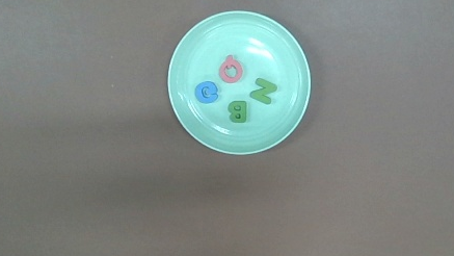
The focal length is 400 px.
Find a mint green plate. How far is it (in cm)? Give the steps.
Pixel: (240, 74)
Edges: (238, 11), (238, 154)
Size in the image = 154 - 11 = 143 px
Actual size ≈ 19.9 cm
Depth = focal length · actual size / size in the image = 400 · 19.9 / 143 = 55.7 cm
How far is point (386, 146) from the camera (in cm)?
59.4
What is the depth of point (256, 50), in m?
0.57
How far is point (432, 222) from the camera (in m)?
0.61
